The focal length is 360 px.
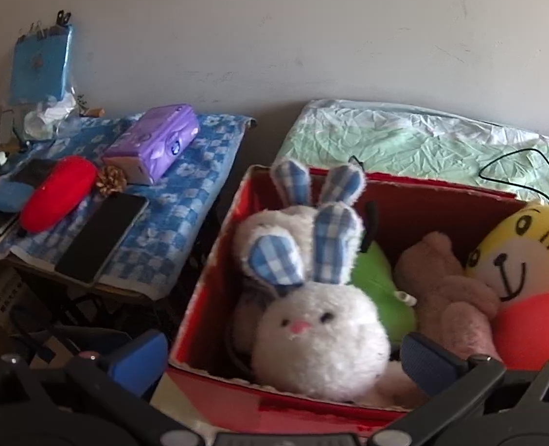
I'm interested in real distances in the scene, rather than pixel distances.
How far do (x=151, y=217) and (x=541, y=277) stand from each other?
462 mm

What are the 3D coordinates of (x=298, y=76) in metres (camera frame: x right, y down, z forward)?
(0.046, -0.290, 0.674)

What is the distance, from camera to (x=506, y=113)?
0.58 m

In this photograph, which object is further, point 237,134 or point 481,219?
point 237,134

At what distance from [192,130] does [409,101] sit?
40.8cm

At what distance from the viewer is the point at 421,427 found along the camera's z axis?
60 millimetres

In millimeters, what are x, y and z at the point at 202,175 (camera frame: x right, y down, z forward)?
(-112, -75, 554)

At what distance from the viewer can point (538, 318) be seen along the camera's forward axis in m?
0.19

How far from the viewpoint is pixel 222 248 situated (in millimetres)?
257

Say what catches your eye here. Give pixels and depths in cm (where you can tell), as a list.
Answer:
- purple tissue pack [155,146]: 53.4 cm
- red cardboard box [211,265]: 23.7 cm
- brown bear [447,301]: 23.3 cm
- blue checked cloth [189,180]: 54.8 cm
- green plush [379,292]
- phone [102,233]: 47.1 cm

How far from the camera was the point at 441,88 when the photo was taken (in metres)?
0.60

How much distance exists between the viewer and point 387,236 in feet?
1.04

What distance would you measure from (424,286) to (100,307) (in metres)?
1.05

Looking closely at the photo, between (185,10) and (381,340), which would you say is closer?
(381,340)

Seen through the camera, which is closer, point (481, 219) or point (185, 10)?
point (481, 219)

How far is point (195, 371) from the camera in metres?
0.18

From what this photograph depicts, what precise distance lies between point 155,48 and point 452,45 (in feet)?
1.97

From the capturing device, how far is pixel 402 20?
0.54 metres
